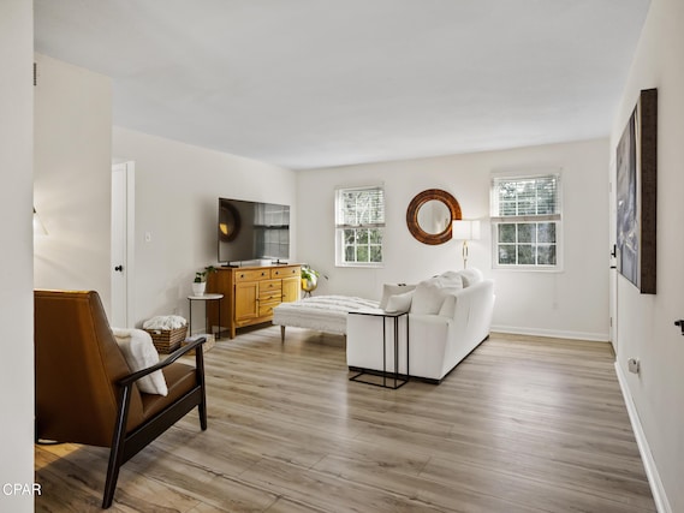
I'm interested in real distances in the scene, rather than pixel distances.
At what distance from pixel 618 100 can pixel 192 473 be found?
4.37m

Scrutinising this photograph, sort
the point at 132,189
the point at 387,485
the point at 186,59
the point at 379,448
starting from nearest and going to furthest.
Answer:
the point at 387,485 → the point at 379,448 → the point at 186,59 → the point at 132,189

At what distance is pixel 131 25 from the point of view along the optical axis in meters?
2.59

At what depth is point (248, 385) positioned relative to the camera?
3.75 m

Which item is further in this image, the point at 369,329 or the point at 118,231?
the point at 118,231

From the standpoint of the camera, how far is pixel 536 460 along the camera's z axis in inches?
95.6

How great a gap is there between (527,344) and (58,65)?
5.22m

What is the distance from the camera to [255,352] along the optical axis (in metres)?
4.88

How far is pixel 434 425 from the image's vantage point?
9.51ft

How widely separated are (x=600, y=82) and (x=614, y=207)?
1.24m

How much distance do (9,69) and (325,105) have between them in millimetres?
2810

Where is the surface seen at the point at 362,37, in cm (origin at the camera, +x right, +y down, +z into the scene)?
(13, -134, 275)

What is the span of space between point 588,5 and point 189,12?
2139 millimetres

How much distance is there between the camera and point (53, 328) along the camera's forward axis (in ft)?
6.52

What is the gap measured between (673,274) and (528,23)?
1.63 metres

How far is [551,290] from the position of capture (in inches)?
226

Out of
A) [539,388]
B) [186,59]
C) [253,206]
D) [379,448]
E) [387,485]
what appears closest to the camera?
[387,485]

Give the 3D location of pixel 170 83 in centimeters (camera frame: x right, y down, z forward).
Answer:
(-135, -136, 352)

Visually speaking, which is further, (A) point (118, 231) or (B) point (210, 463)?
(A) point (118, 231)

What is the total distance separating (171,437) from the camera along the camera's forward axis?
8.90 ft

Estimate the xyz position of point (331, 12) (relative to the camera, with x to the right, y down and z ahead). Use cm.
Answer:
(-6, -133, 245)

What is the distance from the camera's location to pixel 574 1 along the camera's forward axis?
7.75 feet

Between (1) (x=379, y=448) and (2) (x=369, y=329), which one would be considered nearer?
(1) (x=379, y=448)
